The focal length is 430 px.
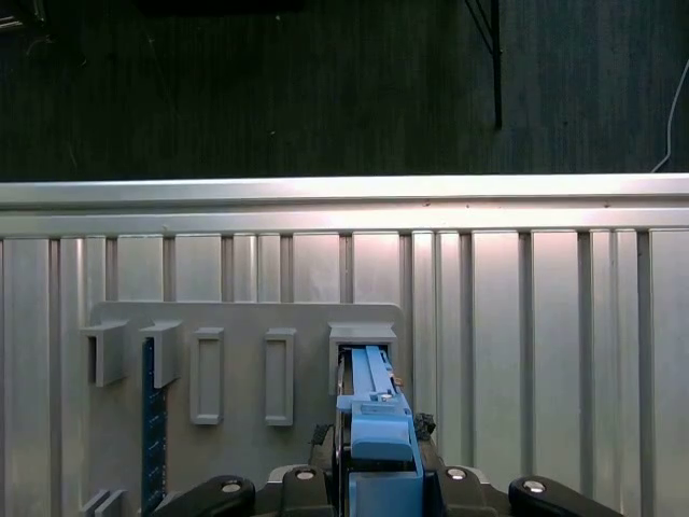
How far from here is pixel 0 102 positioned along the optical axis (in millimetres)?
1122

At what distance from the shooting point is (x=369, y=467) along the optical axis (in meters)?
0.116

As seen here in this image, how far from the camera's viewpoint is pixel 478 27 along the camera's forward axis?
1.059 metres

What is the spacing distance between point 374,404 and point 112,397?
0.720 feet

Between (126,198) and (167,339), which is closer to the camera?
(167,339)

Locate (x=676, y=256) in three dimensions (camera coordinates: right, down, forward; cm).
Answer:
(22.2, -0.4, 28.2)

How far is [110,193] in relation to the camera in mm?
283

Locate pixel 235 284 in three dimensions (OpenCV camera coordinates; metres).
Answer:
(-0.073, 0.014, 0.284)

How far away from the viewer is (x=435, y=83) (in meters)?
1.112

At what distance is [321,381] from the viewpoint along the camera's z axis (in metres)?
0.273

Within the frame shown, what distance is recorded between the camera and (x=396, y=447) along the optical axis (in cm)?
11.4

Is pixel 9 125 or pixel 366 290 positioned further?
pixel 9 125

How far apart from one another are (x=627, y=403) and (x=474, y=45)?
42.52 inches

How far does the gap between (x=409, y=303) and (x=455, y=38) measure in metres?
1.068

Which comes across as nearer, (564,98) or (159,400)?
(159,400)

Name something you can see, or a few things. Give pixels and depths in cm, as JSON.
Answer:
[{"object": "blue bracket", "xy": [371, 403], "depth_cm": 14.0}, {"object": "blue strip", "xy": [151, 430], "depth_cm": 25.8}]

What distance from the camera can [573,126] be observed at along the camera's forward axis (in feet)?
3.649

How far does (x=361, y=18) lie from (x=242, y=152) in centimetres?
47.3
